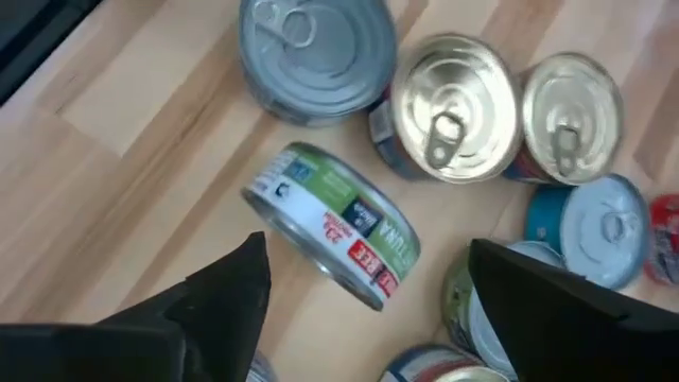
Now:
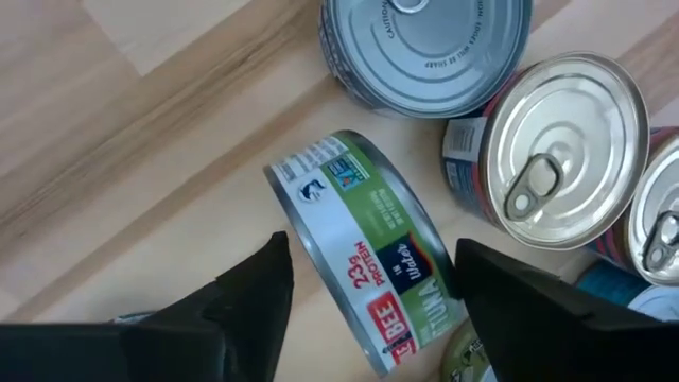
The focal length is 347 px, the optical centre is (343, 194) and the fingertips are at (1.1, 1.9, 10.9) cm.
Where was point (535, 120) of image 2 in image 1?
[425, 91]
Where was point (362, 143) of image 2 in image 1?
[305, 146]
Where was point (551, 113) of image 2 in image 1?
[434, 83]
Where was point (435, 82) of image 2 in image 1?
[343, 87]
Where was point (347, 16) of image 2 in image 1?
[260, 64]
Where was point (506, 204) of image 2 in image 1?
[427, 157]
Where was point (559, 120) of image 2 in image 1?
[443, 86]
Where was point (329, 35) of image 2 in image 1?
[252, 82]
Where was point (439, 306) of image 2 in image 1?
[398, 238]
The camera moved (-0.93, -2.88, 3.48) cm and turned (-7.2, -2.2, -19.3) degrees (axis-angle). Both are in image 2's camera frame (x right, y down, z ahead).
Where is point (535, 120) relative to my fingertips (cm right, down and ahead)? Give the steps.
Match in image 1: (425, 91)
Lens distortion: small
Without the rotation = (425, 91) rotated by (7.2, 2.2, 19.3) degrees = (481, 78)
Shift in x = 481 − 535 = -54 px
Pixels from centre = 481 − 343 = 138 px
Depth = (focal length × move right − pixels from centre × move ahead) / shift = (347 × (-0.93) − 138 × 3.48) / (-54) = (-322.71 − 480.24) / (-54) = -802.95 / (-54) = 14.9 cm
Right of the camera = (x − centre x) × depth / focal length = (535 − 343) × 14.9 / 347 = 8.2 cm
Down from the camera = (y − centre y) × depth / focal length = (120 − 194) × 14.9 / 347 = -3.2 cm
From the fingertips = (right, down, depth) − fingertips = (8.2, -3.2, 14.9) − (1.1, 1.9, 10.9) = (7.1, -5.1, 4.0) cm
If I closed now, would that point be between the fingertips? no
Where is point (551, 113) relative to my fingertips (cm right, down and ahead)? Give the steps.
Match in image 1: (434, 83)
Lens distortion: small
Without the rotation = (434, 83) rotated by (7.2, 2.2, 19.3) degrees = (494, 73)
Shift in x = 494 − 551 = -57 px
Pixels from centre = 494 − 343 = 151 px
Depth = (focal length × move right − pixels from centre × move ahead) / shift = (347 × (-0.93) − 151 × 3.48) / (-57) = (-322.71 − 525.48) / (-57) = -848.19 / (-57) = 14.9 cm
Right of the camera = (x − centre x) × depth / focal length = (551 − 343) × 14.9 / 347 = 8.9 cm
Down from the camera = (y − centre y) × depth / focal length = (113 − 194) × 14.9 / 347 = -3.5 cm
From the fingertips = (right, down, depth) − fingertips = (8.9, -3.5, 14.9) − (1.1, 1.9, 10.9) = (7.8, -5.4, 4.0) cm
If I closed now, would that point be between the fingertips? no
